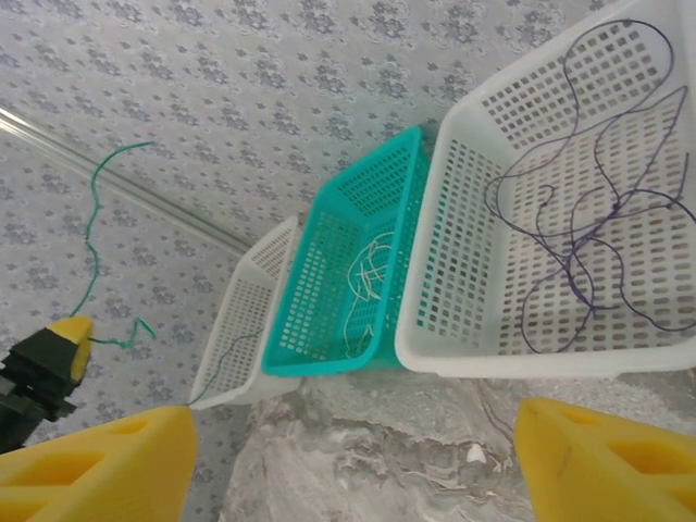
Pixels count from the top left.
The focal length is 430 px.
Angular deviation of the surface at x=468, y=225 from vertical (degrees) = 15°
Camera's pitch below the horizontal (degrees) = 28°
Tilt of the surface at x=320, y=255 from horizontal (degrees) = 79°
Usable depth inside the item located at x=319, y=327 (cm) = 10.1 cm
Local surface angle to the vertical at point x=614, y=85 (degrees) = 17°
